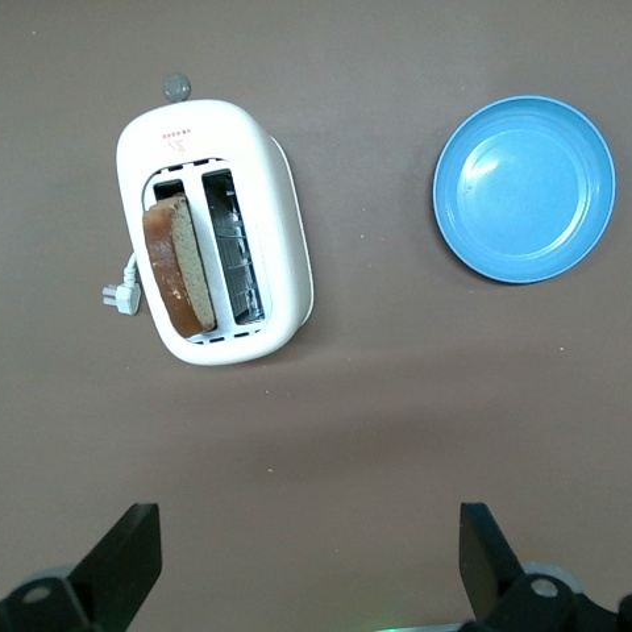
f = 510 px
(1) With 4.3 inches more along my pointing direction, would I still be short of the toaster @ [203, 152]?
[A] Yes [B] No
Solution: A
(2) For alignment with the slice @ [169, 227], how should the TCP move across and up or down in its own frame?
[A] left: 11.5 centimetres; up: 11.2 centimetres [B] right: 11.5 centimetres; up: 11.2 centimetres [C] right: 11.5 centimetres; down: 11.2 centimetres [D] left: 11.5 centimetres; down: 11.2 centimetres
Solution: A
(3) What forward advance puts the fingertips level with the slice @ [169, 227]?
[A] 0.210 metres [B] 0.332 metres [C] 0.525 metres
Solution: A
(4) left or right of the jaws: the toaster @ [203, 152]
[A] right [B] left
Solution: B
